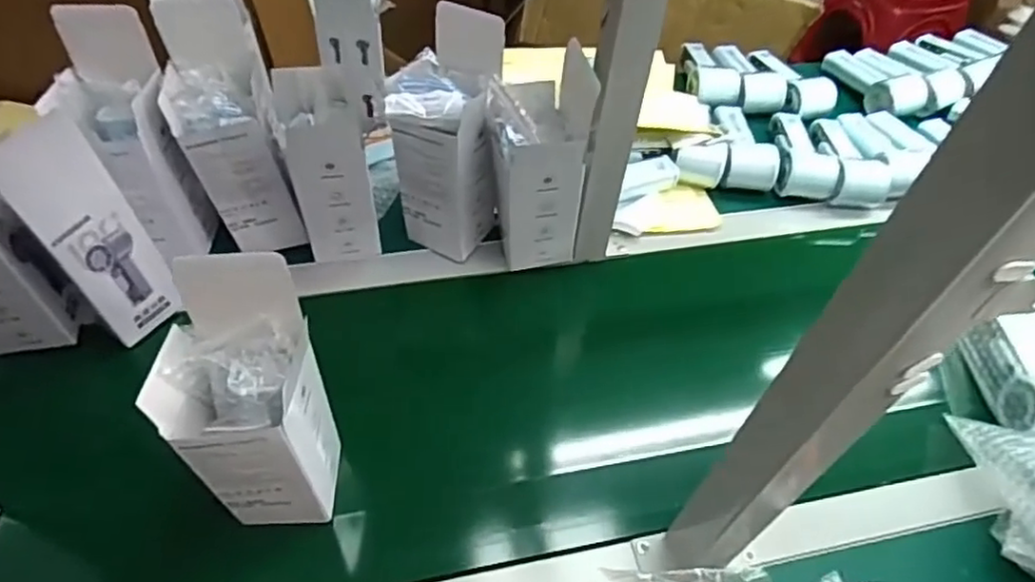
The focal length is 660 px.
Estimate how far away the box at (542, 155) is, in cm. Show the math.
Edge pixels: (575, 40), (510, 270)
Physical size ≈ 23.3 cm
Size in the image = sqrt((575 - 510)^2 + (270 - 40)^2) = 239 px
Distance from the camera = focal length * physical size / size in the image = 660 * 23.3 / 239 = 64.3 cm
